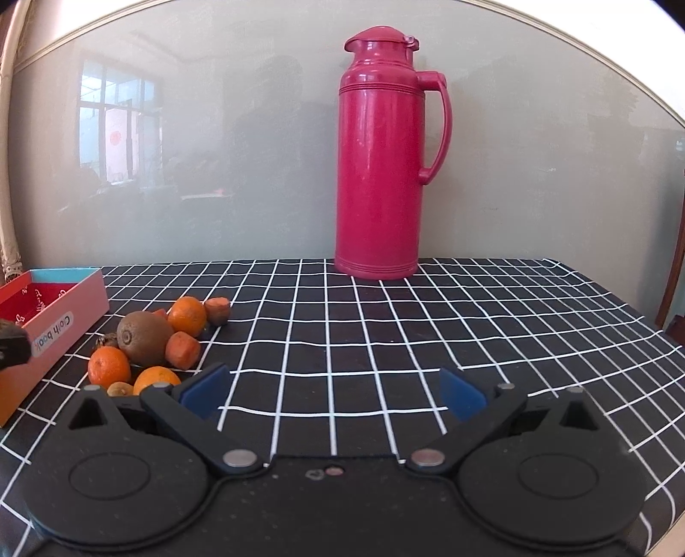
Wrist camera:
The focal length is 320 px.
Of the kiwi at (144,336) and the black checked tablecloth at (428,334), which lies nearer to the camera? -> kiwi
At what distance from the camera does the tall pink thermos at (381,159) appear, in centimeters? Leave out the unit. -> 38.8
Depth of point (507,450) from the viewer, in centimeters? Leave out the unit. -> 5.4
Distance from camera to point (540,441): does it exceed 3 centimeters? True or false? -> true
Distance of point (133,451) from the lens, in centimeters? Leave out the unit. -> 5.0
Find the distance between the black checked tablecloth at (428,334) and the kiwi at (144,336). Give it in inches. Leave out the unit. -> 10.2
